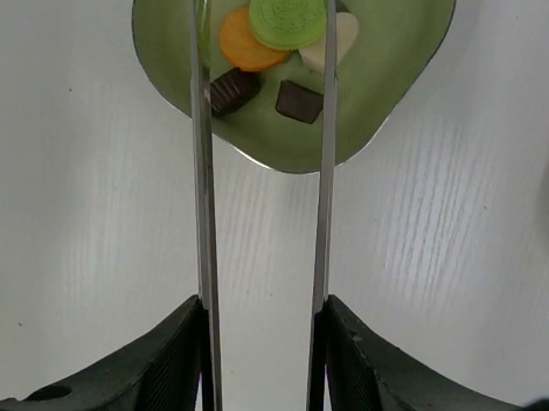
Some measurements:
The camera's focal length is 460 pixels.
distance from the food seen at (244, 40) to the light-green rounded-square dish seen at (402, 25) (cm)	8.6
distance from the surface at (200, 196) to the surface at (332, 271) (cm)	9.6
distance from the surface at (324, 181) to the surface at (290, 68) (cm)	6.7
